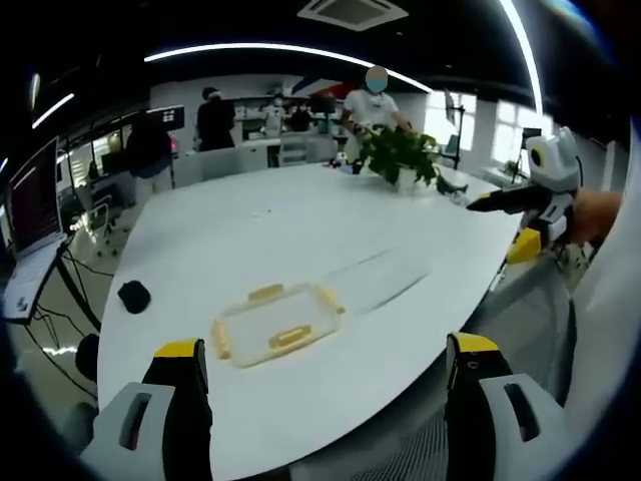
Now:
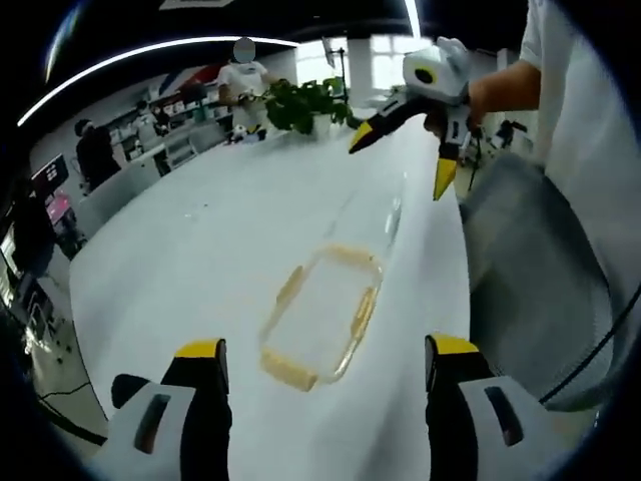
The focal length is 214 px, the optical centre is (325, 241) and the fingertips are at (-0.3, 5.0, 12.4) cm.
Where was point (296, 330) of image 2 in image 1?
[247, 322]
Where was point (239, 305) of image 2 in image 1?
[232, 288]
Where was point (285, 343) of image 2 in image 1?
[233, 324]
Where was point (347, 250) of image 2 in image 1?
[328, 296]
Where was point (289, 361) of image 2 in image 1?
[224, 334]
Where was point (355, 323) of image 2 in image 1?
[274, 340]
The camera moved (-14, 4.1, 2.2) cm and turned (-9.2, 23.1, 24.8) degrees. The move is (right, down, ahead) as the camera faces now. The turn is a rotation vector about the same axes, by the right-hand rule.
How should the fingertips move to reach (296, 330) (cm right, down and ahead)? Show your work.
Same point in image 1: (247, 322)
Lens distortion: small
With the camera's turn undone = (247, 322) rotated by (9.2, -23.1, -24.8) degrees = (184, 347)
Parallax in x = 184 - 296 = -112 px
Pixels from centre = 184 - 325 = -141 px
Depth = (focal length · move right - pixels from centre · move ahead) / parallax = (214 · (-14) - (-141) · 2.2) / (-112) = (-2996 - (-310.2)) / (-112) = -2685.8 / (-112) = 24.0 cm
Right of the camera ≈ -3.5 cm
Down from the camera ≈ 10.7 cm
Offset = (right, down, depth) - fingertips = (-3.5, 10.7, 24.0) - (-0.3, 5.0, 12.4) = (-3.2, 5.7, 11.6) cm
Between the fingers? no
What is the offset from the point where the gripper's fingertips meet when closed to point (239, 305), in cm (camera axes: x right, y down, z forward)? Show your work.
Same point in image 1: (232, 288)
Lens distortion: small
With the camera's turn undone = (232, 288) rotated by (9.2, -23.1, -24.8) degrees = (143, 326)
Parallax in x = 143 - 239 = -96 px
Pixels from centre = 143 - 325 = -182 px
Depth = (focal length · move right - pixels from centre · move ahead) / parallax = (214 · (-14) - (-182) · 2.2) / (-96) = (-2996 - (-400.4)) / (-96) = -2595.6 / (-96) = 27.0 cm
Right of the camera ≈ -12.0 cm
Down from the camera ≈ 8.8 cm
Offset = (right, down, depth) - fingertips = (-12.0, 8.8, 27.0) - (-0.3, 5.0, 12.4) = (-11.7, 3.8, 14.6) cm
Between the fingers? no
